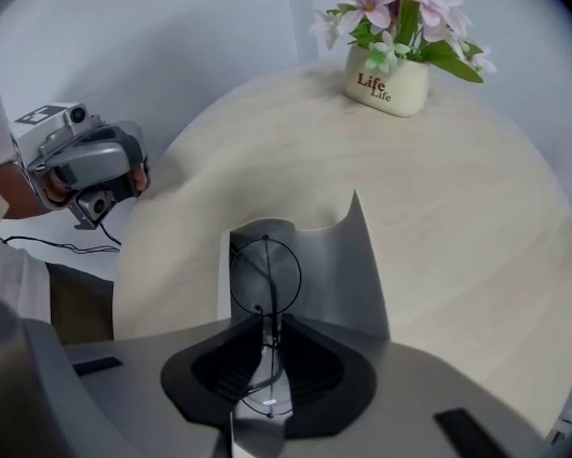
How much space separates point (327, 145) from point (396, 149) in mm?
118

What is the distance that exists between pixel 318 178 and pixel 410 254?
16.1 centimetres

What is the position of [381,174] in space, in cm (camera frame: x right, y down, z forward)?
(14.3, -8.3, 22.0)

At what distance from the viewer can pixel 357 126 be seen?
0.262 metres

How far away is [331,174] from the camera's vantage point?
0.238 metres

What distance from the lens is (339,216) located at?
0.204 m

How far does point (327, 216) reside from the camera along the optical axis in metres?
0.207

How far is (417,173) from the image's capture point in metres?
0.209

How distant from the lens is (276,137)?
302 mm

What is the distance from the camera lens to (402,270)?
0.159 metres

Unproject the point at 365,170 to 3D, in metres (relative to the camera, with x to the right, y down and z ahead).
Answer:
(0.121, -0.090, 0.228)

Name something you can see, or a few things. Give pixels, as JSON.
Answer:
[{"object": "open case", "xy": [346, 274]}, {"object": "flower pot", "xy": [390, 81]}, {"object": "glasses", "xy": [264, 270]}]

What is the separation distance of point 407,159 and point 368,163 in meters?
0.070

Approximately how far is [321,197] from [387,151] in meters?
0.146

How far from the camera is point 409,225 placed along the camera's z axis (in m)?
0.181
